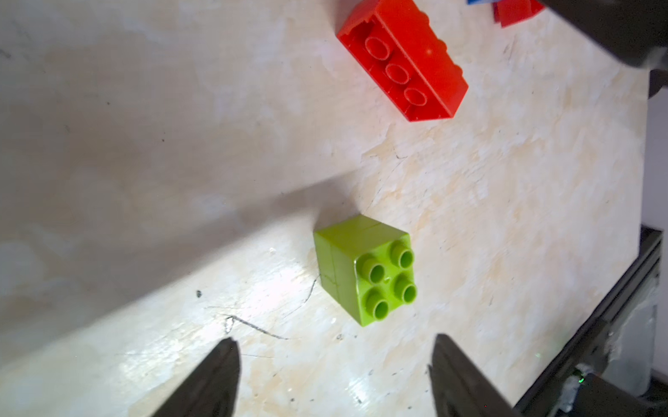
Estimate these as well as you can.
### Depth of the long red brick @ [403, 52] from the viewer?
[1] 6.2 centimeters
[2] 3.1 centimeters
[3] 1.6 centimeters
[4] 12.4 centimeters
4

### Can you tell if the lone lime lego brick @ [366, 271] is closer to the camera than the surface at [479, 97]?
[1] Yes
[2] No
1

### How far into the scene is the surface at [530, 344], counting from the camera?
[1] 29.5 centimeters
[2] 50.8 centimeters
1

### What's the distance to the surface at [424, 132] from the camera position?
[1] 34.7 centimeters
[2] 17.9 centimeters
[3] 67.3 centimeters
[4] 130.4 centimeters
2

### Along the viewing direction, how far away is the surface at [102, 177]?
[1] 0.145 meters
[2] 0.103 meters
2

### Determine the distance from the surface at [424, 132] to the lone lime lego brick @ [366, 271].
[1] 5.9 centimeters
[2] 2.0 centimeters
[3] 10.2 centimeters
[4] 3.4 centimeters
3

